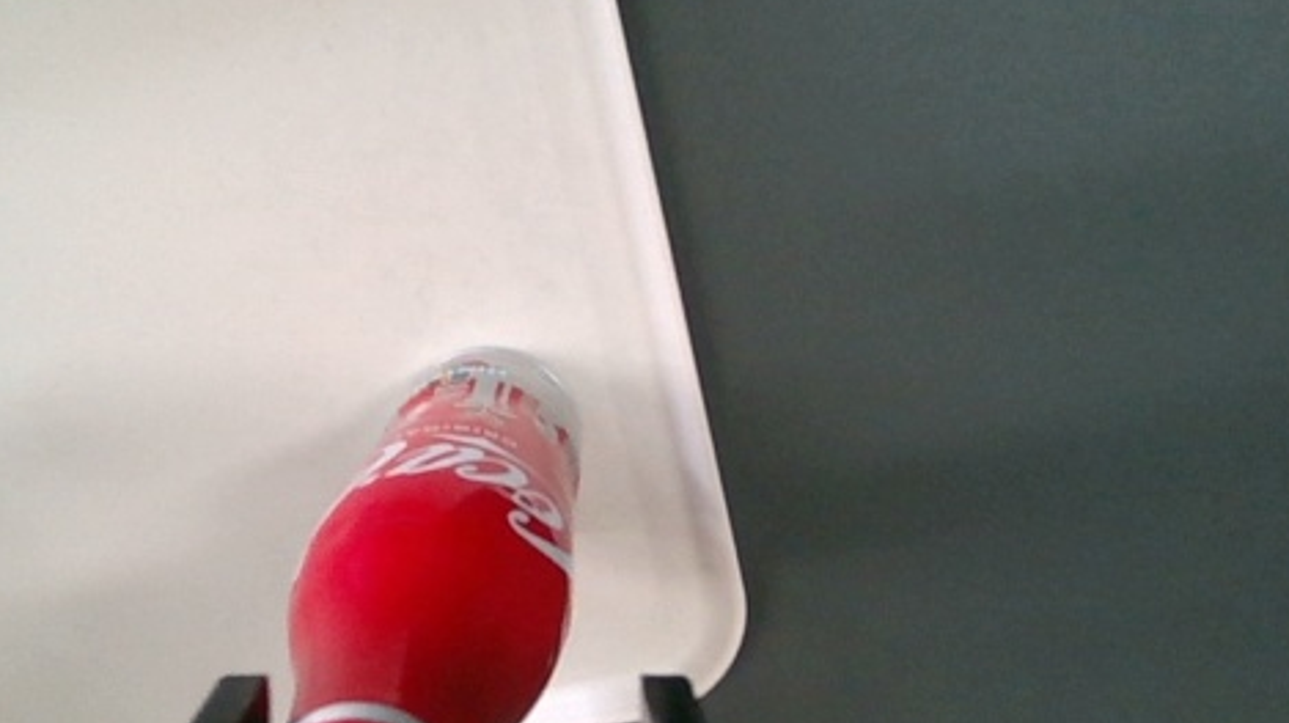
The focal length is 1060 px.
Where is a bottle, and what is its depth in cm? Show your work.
Position in the image: (430, 592)
Opposite edges: (290, 617), (523, 717)
Size in pixels = sqrt((523 - 290)^2 + (717 - 617)^2) = 254 px
Actual size: about 3.9 cm
Depth = focal length * actual size / size in pixels = 1060 * 3.9 / 254 = 16.3 cm
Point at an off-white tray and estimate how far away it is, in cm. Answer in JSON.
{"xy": [64, 188], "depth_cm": 28.5}
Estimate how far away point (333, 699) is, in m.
0.14
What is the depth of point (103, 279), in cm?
28.9
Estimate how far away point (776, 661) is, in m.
0.31
